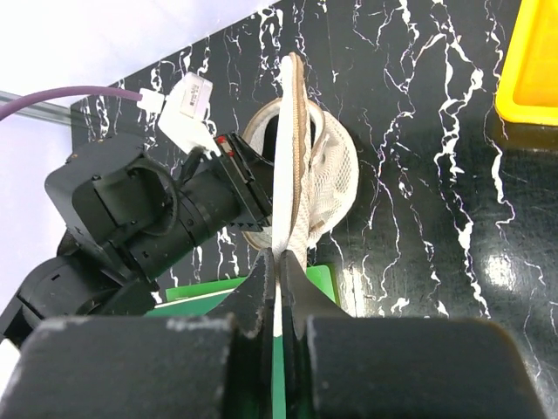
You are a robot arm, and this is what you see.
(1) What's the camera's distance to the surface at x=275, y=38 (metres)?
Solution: Along the camera's viewing axis, the surface at x=275, y=38 is 0.473 meters out.
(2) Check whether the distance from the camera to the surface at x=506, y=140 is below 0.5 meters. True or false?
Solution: True
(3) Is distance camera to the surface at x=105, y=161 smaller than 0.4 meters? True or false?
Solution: True
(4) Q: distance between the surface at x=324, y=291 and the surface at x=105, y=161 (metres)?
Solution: In the real scene, the surface at x=324, y=291 and the surface at x=105, y=161 are separated by 0.285 meters, point to point.
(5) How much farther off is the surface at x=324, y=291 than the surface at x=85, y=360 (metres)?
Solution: The depth gap between the surface at x=85, y=360 and the farther surface at x=324, y=291 is 0.387 meters.
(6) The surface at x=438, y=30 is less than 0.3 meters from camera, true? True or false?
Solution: False
